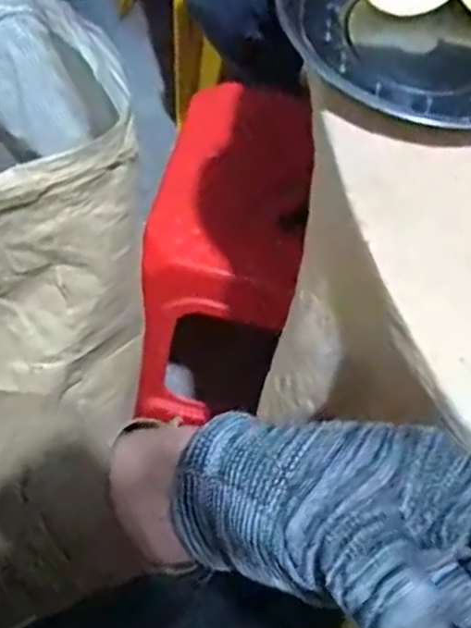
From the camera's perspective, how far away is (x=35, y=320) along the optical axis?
64.6 cm

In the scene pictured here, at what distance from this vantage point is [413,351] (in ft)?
1.156

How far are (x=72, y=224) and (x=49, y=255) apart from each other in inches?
1.40

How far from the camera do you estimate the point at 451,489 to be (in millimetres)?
203

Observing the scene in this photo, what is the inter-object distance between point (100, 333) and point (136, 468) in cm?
42.9

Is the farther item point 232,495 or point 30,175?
point 30,175

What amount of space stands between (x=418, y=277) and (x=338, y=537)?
0.669 ft

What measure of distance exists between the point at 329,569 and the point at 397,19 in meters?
0.398

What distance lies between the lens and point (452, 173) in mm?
410

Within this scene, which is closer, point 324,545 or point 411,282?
point 324,545

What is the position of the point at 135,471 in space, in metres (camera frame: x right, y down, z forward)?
(-0.037, 0.058, 0.257)

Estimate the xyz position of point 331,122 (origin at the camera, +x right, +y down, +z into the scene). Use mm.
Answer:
(55, -109, 415)

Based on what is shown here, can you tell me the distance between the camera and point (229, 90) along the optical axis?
0.864 m

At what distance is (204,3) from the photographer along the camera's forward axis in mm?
1107

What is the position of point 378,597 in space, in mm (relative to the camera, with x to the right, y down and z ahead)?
(37, 74, 181)

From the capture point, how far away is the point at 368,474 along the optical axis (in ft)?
0.675

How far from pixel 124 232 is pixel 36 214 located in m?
0.089

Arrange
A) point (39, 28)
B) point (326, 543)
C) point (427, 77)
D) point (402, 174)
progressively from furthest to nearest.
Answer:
point (39, 28), point (427, 77), point (402, 174), point (326, 543)

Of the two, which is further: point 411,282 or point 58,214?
point 58,214

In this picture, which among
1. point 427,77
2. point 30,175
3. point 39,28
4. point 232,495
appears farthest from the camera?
point 39,28

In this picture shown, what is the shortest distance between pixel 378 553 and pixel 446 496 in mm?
28

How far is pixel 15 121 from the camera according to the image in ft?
2.316

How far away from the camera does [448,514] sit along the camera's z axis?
0.666 ft
